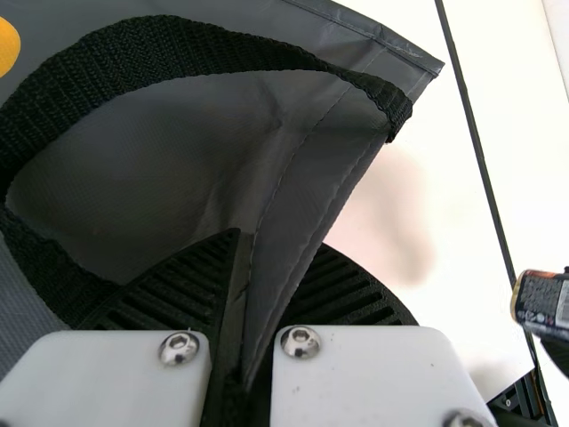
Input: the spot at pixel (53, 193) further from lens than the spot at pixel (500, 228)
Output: no
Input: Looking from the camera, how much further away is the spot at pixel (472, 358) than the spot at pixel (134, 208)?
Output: 24.5 centimeters
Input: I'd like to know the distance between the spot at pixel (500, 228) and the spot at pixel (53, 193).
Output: 53.0 centimeters
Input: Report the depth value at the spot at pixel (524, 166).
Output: 53.7 centimeters
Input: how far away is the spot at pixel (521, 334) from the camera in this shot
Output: 47.8 centimeters
